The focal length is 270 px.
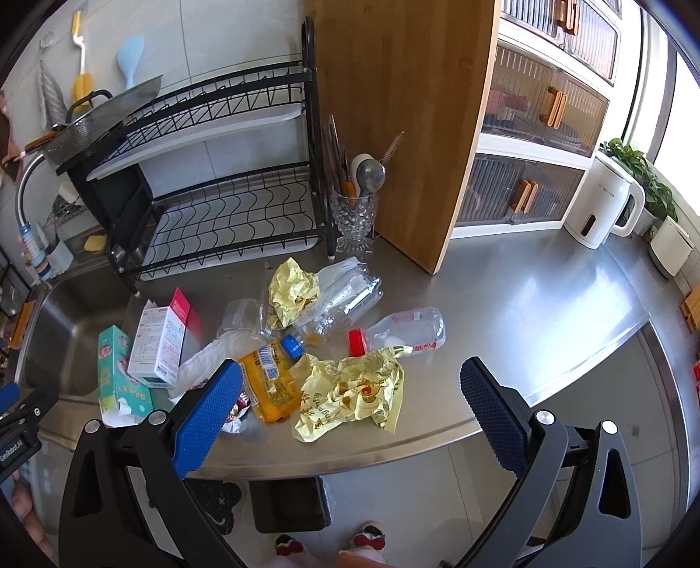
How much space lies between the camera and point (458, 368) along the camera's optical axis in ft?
1.14

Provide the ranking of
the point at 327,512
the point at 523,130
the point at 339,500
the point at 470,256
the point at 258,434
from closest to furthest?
the point at 258,434 < the point at 523,130 < the point at 470,256 < the point at 327,512 < the point at 339,500

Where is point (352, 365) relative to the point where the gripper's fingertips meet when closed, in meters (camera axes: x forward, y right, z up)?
(0.178, 0.004, -0.056)

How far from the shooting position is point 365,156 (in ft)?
1.26

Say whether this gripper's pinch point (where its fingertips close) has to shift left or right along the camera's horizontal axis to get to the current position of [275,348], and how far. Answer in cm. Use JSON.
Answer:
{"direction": "left", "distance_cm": 9.6}

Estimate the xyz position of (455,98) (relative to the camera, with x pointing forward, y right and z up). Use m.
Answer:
(0.235, 0.123, 0.217)

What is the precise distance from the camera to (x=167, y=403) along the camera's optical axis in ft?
0.99

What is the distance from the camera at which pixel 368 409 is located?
10.85 inches

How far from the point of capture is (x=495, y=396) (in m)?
0.08

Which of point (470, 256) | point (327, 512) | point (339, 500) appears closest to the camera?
point (470, 256)

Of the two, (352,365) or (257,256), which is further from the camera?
(257,256)

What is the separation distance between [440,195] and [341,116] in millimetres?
225

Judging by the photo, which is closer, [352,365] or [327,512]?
[352,365]

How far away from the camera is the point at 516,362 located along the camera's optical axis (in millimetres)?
346

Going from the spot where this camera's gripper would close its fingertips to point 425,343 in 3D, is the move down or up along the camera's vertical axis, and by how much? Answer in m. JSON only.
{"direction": "down", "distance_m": 0.034}

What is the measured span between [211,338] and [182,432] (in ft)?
1.17

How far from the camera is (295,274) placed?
1.214 feet

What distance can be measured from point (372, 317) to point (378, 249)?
146mm

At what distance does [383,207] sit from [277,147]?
0.29 metres

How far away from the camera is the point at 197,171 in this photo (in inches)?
20.37

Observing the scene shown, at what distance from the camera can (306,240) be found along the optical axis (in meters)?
0.45

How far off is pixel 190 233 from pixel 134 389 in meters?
0.33

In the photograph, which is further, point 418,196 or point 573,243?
point 573,243

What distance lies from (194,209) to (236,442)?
49.1 cm

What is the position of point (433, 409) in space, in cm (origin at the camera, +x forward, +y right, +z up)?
(31.2, 11.0, -15.9)

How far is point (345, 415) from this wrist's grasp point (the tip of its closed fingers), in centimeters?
18.4

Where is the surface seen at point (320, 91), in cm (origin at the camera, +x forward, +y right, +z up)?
(39.5, -5.3, 35.7)
